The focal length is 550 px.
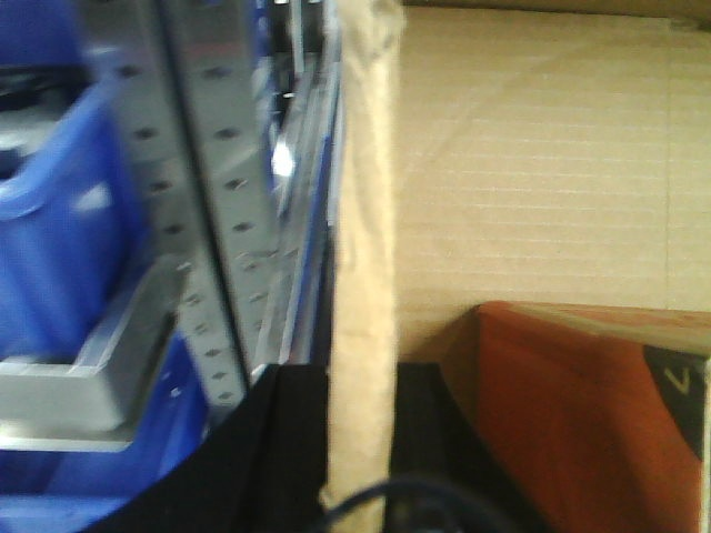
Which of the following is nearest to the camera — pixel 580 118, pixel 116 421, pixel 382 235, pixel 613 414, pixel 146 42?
pixel 382 235

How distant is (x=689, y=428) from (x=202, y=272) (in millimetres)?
459

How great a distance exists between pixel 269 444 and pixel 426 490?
25mm

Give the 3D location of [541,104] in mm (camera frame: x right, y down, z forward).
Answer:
(93, -65, 259)

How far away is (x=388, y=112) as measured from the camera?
7.4 centimetres

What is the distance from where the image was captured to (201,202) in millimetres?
474

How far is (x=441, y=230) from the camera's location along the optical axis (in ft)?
0.853

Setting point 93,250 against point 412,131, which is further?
point 93,250

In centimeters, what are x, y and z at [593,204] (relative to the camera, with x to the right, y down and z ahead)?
(11.8, -1.8, 26.1)

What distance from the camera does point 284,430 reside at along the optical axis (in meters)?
0.088

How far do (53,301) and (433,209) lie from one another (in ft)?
1.008

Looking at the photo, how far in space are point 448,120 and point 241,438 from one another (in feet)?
0.679

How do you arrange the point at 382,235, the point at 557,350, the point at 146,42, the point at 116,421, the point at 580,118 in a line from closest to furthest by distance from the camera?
the point at 382,235
the point at 557,350
the point at 580,118
the point at 146,42
the point at 116,421

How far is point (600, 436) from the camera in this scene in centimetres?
16.5

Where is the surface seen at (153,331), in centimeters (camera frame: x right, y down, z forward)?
(-17.3, 8.1, 50.5)

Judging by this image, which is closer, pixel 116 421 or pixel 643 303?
pixel 643 303

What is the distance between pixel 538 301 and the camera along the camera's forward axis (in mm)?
257

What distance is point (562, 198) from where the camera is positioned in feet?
0.855

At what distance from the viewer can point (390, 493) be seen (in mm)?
73

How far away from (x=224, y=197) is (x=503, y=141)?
26.8 centimetres

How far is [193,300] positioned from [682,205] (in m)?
0.432

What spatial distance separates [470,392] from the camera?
26.2 centimetres

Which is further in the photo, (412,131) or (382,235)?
(412,131)
